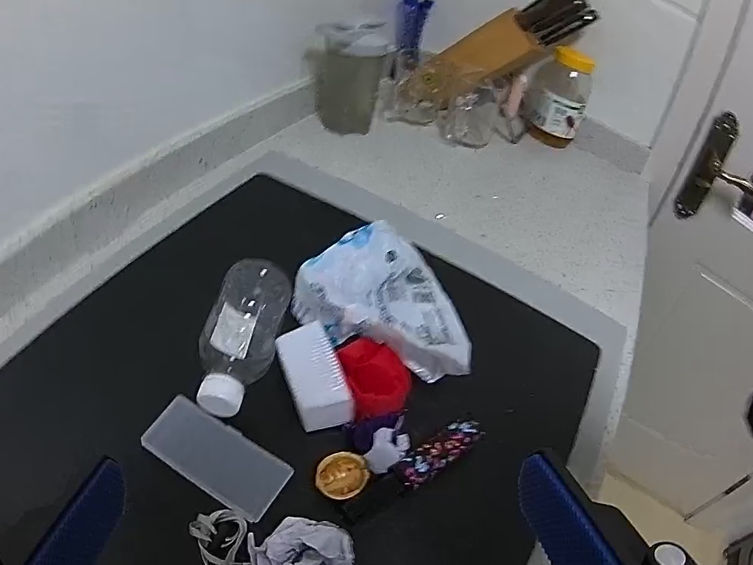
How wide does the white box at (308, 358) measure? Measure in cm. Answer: 3.8
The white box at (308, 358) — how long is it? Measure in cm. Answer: 7.6
